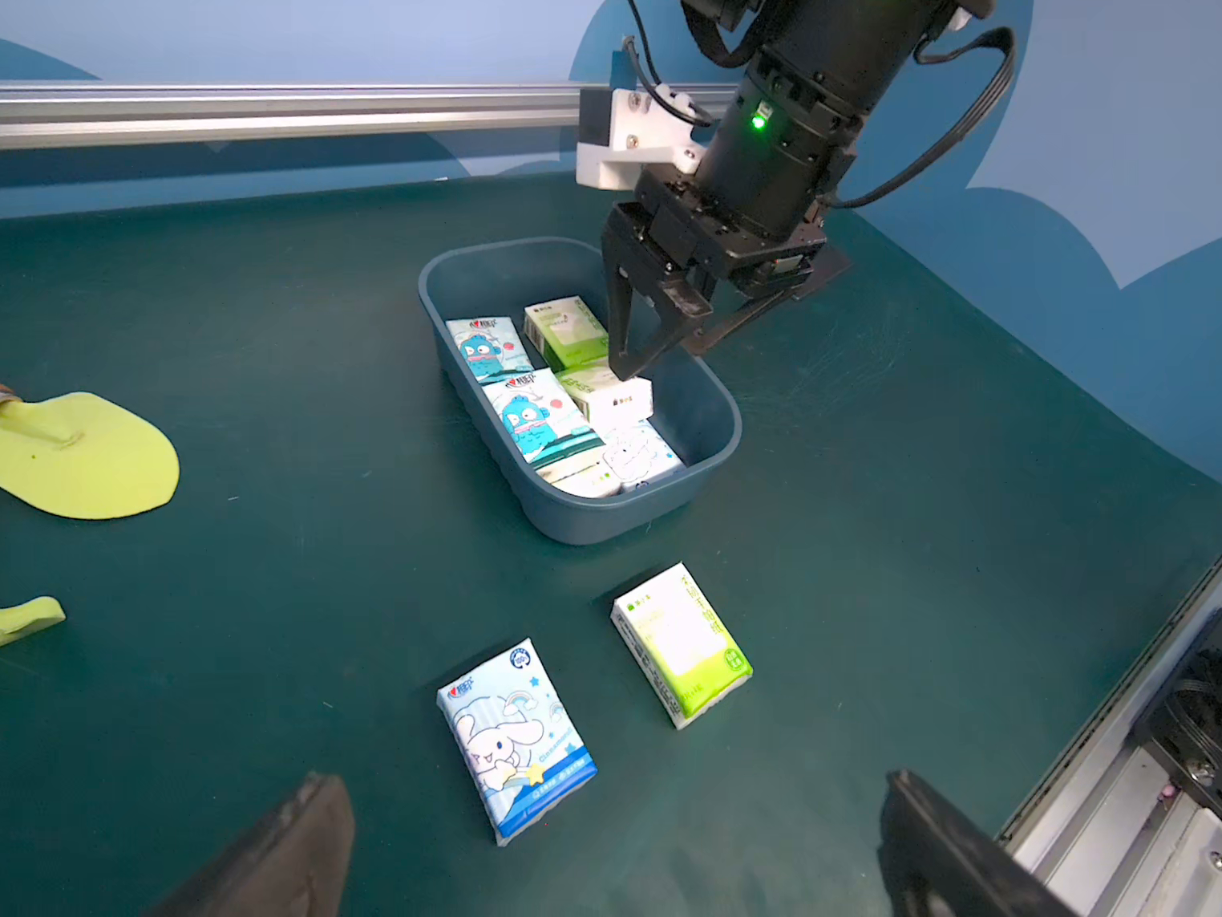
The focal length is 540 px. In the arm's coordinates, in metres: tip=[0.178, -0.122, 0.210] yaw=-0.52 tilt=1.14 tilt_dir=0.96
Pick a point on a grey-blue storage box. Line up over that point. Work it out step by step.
Grey-blue storage box: at (489, 280)
Going straight down, the gripper lands at: (530, 869)
Gap right in the picture ≈ -0.070 m
Gap up in the picture ≈ 0.359 m
Picture right, in the arm's axes = (cos(yaw), sin(yaw)) = (cos(-0.52), sin(-0.52)) = (0.868, -0.497)
Picture up, in the arm's axes = (-sin(yaw), cos(yaw)) = (0.497, 0.868)
Move = gap right * picture right + gap up * picture up = -0.070 * (0.868, -0.497) + 0.359 * (0.497, 0.868) = (0.118, 0.346) m
Target = tip + move = (0.178, -0.122) + (0.118, 0.346) = (0.296, 0.224) m
Distance to move = sqrt(0.118^2 + 0.346^2) = 0.366 m
Lined up before moving (within 0.02 m)? 0.366 >= 0.02, so no
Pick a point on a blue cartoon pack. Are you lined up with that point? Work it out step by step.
Blue cartoon pack: at (515, 734)
Going straight down, the gripper lands at: (530, 869)
Gap right in the picture ≈ -0.013 m
Gap up in the picture ≈ 0.048 m
Picture right, in the arm's axes = (cos(yaw), sin(yaw)) = (cos(-0.52), sin(-0.52)) = (0.868, -0.497)
Picture up, in the arm's axes = (-sin(yaw), cos(yaw)) = (0.497, 0.868)
Move = gap right * picture right + gap up * picture up = -0.013 * (0.868, -0.497) + 0.048 * (0.497, 0.868) = (0.013, 0.048) m
Target = tip + move = (0.178, -0.122) + (0.013, 0.048) = (0.191, -0.074) m
Distance to move = sqrt(0.013^2 + 0.048^2) = 0.050 m
Lined up (within 0.02 m)? 0.050 >= 0.02, so no
